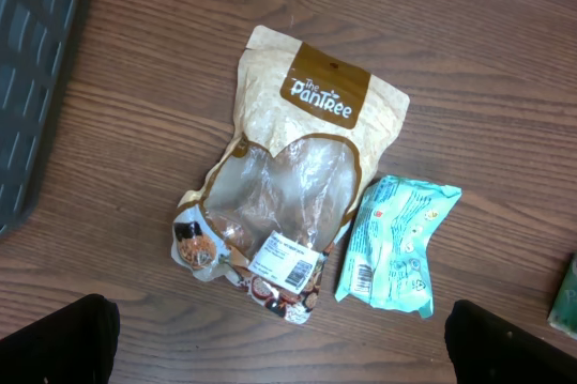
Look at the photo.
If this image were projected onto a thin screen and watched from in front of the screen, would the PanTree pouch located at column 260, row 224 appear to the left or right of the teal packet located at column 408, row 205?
left

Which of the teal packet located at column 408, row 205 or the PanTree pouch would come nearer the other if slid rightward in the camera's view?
the PanTree pouch

